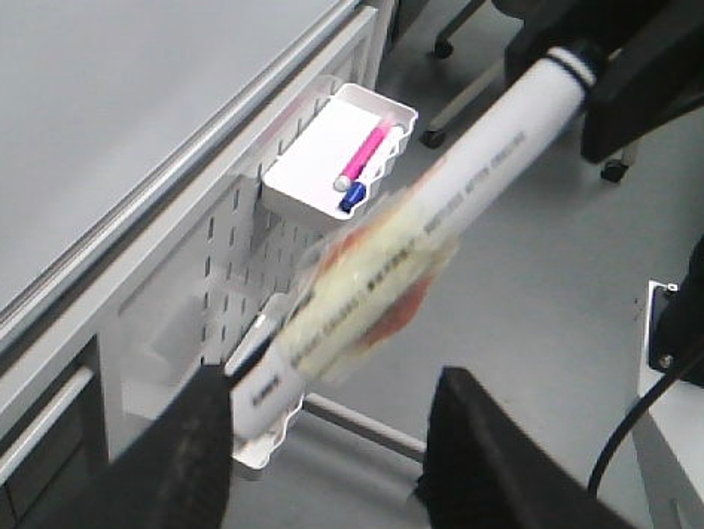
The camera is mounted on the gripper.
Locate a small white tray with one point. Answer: [307, 172]
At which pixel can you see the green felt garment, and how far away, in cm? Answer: I can't tell, because I don't see any green felt garment.
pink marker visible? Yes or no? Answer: Yes.
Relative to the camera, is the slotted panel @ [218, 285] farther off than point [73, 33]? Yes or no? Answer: Yes.
